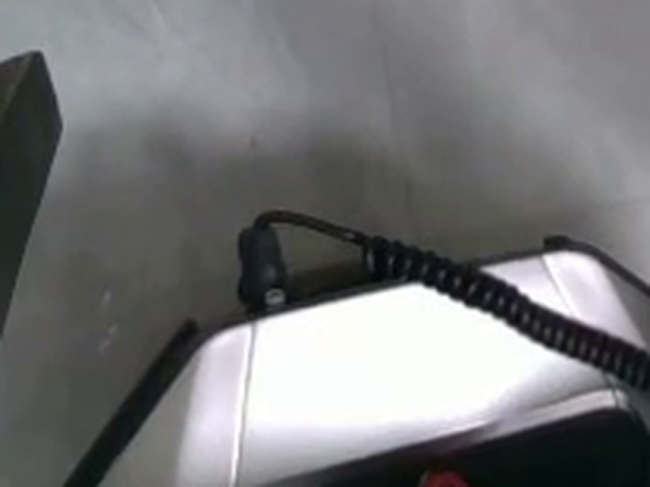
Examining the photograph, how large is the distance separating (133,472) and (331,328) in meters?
0.127

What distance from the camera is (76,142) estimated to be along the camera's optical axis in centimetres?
76.5

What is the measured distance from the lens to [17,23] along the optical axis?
756mm

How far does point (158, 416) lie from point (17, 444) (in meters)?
0.243

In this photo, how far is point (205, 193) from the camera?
31.17 inches

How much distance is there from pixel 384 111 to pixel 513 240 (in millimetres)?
154

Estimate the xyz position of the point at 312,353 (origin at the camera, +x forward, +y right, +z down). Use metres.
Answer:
(0.564, -0.006, 0.058)

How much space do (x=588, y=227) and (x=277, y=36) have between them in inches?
12.26

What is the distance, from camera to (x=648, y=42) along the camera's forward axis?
2.935 ft

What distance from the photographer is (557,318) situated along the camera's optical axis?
58.6 centimetres

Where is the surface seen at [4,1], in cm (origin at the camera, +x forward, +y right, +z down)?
(75.5, -23.8, -18.1)

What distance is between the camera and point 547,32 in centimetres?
87.0

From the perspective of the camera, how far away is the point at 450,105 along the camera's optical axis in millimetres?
845

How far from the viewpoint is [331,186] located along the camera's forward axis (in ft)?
2.680

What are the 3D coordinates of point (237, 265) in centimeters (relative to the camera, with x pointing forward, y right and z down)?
(79.7, -6.7, 1.5)

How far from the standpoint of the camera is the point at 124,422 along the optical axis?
576 millimetres

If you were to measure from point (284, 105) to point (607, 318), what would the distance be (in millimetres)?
325

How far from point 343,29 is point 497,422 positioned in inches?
14.62
